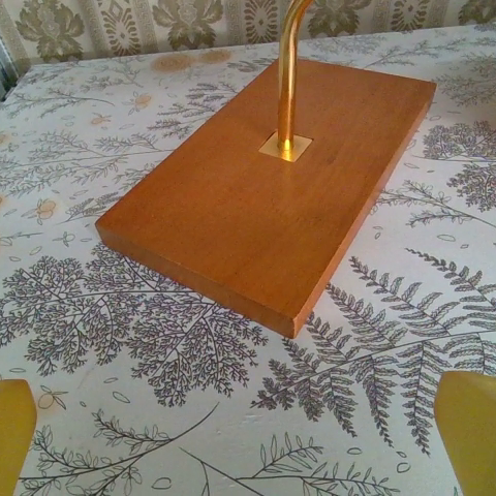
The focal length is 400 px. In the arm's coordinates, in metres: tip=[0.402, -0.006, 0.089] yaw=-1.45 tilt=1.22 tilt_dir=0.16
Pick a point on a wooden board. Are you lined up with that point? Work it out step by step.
Wooden board: pixel (250, 227)
Spot straight below the gripper: (252, 479)
Offset right in the picture ≈ 0.005 m
Offset up in the picture ≈ 0.107 m
Picture right, in the arm's axes = (cos(yaw), sin(yaw)) = (cos(-1.45), sin(-1.45)) = (0.121, -0.993)
Picture up, in the arm's axes = (-sin(yaw), cos(yaw)) = (0.993, 0.121)
Move = offset right * picture right + offset up * picture up = 0.005 * (0.121, -0.993) + 0.107 * (0.993, 0.121) = (0.107, 0.008) m
New position = tip + move = (0.402, -0.006) + (0.107, 0.008) = (0.509, 0.002) m
Length of the move = sqrt(0.107^2 + 0.008^2) = 0.107 m
Lined up (within 0.02 m)? 0.107 >= 0.02, so no
